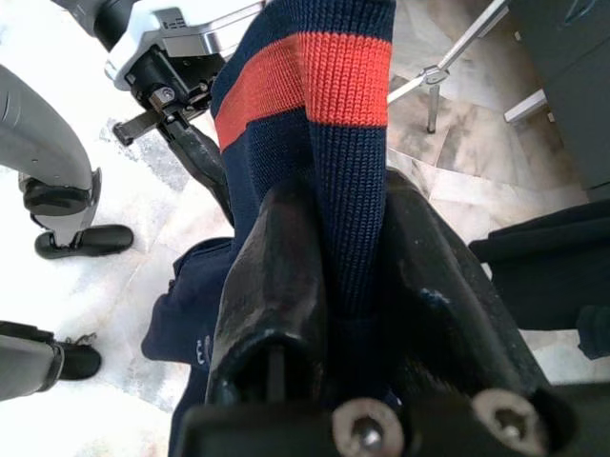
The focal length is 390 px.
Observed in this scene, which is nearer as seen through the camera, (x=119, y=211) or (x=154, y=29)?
(x=154, y=29)

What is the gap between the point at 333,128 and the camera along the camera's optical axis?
0.06 metres

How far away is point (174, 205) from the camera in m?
0.95

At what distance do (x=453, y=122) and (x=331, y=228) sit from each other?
1408 mm

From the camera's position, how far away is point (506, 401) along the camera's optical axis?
2.38 inches

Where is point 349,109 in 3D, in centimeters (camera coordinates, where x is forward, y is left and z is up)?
(6.2, -0.7, 1.8)

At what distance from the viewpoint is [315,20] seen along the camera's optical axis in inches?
2.42

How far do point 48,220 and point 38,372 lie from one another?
20.8 cm

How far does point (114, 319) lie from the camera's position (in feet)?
2.72

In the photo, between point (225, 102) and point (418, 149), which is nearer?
point (225, 102)

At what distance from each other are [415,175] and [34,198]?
1006 millimetres

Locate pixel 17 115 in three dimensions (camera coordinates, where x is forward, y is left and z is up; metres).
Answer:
(0.341, 0.256, 0.094)

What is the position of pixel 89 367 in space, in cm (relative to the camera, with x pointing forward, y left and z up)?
(77.3, 43.9, -29.7)

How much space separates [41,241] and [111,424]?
402 mm

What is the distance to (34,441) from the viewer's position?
732mm

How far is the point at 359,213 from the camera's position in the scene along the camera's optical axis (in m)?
0.06

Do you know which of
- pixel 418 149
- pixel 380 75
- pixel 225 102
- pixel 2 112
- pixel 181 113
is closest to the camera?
pixel 380 75

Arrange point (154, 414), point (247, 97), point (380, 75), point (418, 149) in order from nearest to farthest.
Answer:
point (380, 75) → point (247, 97) → point (154, 414) → point (418, 149)

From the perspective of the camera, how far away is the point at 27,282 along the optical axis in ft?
2.62

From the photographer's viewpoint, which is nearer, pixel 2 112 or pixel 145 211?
pixel 2 112

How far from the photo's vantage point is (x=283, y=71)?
3.52 inches

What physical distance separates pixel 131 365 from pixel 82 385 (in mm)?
95

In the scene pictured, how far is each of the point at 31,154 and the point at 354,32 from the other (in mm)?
436
